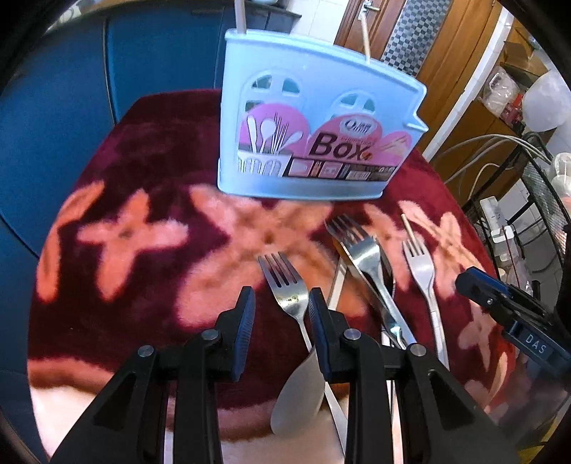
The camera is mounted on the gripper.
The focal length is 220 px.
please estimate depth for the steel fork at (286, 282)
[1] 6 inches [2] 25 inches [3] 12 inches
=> 1
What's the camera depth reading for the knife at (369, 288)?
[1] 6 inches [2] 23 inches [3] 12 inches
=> 1
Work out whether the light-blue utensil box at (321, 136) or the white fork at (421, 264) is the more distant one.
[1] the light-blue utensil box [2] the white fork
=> 2
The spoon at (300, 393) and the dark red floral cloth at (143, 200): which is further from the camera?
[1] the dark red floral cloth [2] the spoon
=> 1
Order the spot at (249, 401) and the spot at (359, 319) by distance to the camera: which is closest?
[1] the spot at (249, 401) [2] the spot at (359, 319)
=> 1
